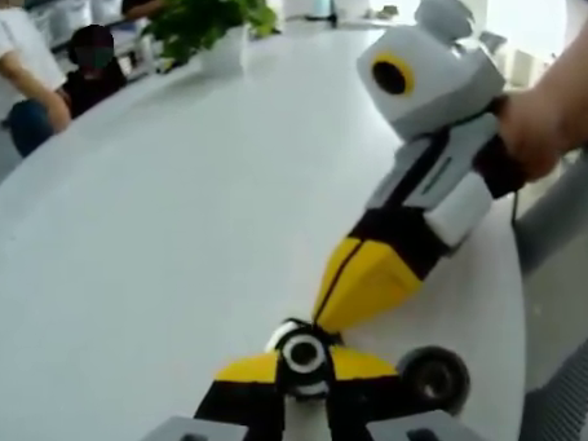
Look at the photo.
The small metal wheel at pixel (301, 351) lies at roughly twelve centimetres from the camera.
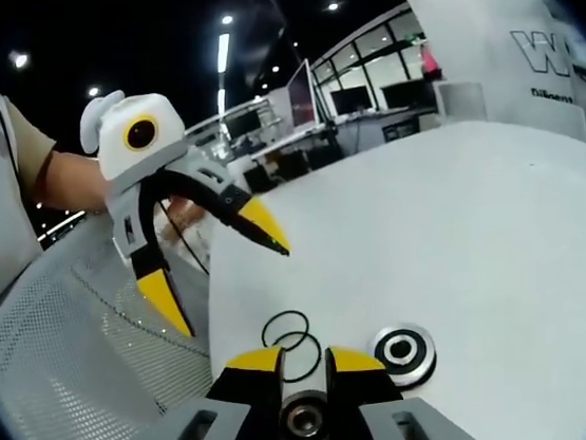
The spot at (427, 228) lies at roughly twenty-two centimetres from the camera.
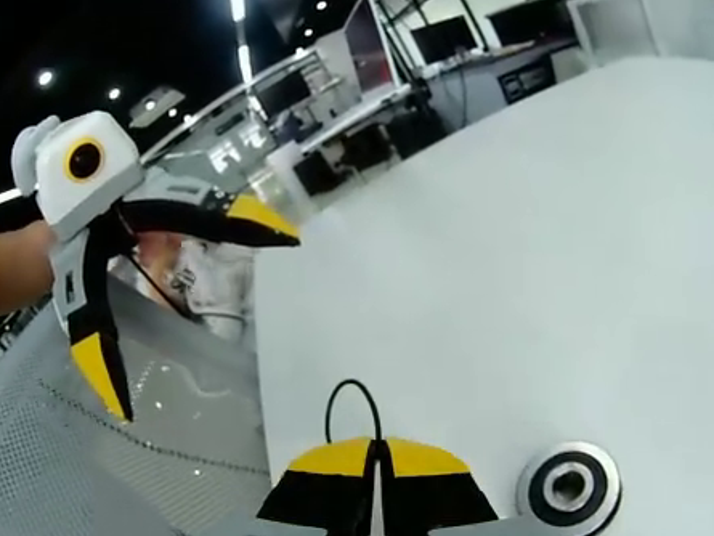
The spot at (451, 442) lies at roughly fifteen centimetres from the camera.
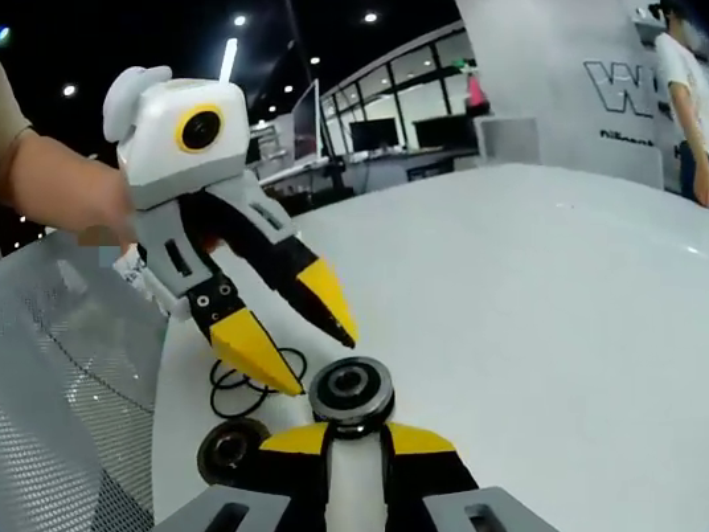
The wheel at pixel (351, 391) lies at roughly twelve centimetres from the camera.
